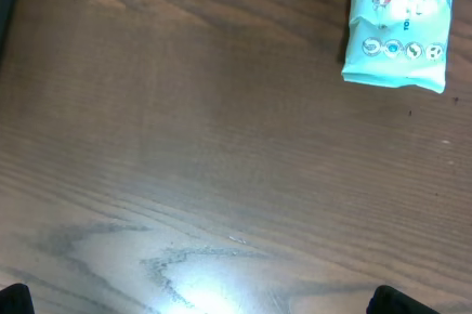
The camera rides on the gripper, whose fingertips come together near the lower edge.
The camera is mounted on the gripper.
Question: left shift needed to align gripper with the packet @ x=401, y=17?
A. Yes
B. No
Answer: B. No

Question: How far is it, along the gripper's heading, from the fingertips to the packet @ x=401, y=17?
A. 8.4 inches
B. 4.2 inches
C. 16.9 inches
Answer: A. 8.4 inches

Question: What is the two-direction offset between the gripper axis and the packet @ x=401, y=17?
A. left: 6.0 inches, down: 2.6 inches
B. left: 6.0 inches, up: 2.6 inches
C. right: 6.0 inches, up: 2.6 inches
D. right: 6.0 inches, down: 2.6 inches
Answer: C. right: 6.0 inches, up: 2.6 inches

